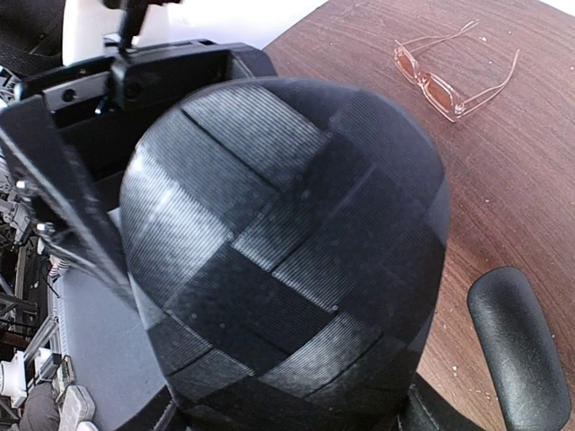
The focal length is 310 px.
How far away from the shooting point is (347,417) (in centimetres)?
6.1

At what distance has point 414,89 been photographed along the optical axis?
36.1cm

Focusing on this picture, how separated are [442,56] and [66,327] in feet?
3.01

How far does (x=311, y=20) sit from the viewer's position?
543 millimetres

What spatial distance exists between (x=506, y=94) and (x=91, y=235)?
418 millimetres

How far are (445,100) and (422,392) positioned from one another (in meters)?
0.35

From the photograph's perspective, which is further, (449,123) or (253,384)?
(449,123)

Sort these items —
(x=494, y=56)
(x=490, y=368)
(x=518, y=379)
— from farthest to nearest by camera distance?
(x=494, y=56)
(x=490, y=368)
(x=518, y=379)

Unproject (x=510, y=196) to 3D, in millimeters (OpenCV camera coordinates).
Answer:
(223, -18, 256)

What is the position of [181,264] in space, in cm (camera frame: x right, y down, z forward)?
(-2.0, 0.9, 5.1)

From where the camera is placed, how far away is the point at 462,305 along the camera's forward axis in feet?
0.80

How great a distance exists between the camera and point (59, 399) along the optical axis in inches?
18.34

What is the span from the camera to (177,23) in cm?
49.6

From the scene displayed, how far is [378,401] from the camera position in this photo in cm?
6.2

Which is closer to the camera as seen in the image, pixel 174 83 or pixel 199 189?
pixel 199 189

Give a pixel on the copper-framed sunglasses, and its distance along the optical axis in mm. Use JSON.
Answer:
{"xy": [439, 93], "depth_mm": 331}

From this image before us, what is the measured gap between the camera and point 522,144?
265mm

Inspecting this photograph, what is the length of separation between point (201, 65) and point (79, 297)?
0.67m
